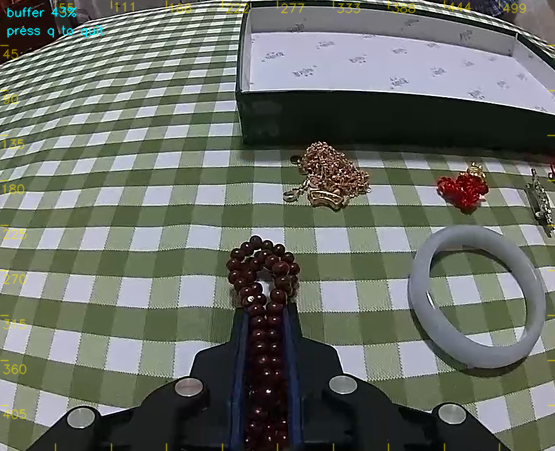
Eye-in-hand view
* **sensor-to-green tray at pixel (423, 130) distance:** 20 cm
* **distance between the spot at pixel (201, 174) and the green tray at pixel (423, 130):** 13 cm
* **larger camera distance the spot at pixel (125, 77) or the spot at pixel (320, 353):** the spot at pixel (125, 77)
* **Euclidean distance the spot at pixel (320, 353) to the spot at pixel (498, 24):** 74 cm
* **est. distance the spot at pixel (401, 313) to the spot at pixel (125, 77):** 29 cm
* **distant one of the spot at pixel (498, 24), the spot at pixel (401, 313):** the spot at pixel (498, 24)
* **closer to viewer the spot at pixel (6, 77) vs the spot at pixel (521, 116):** the spot at pixel (521, 116)
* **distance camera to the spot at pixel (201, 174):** 19 cm
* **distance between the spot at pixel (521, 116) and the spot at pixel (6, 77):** 55 cm
